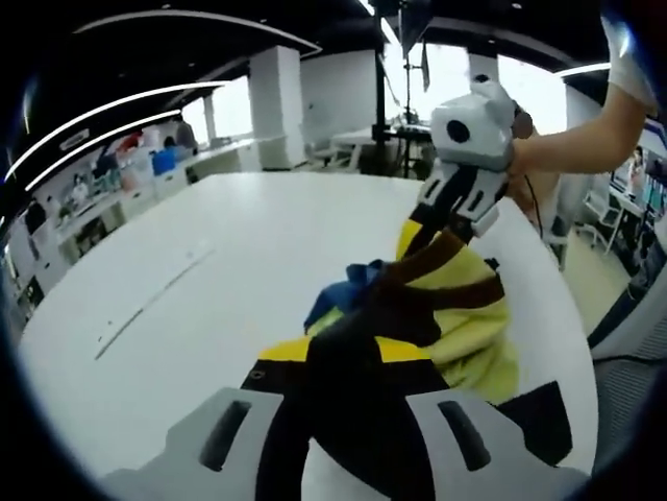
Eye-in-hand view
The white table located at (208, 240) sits 356 millimetres from the camera.
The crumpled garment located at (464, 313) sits 139 millimetres from the camera.
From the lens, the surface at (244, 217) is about 429 millimetres away.
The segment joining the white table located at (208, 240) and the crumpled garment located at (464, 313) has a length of 403 millimetres.
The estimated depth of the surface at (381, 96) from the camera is 657 millimetres.
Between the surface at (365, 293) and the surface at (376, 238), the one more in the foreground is the surface at (365, 293).
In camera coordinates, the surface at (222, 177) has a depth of 802 millimetres.
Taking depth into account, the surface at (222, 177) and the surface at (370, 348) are 935 millimetres apart.
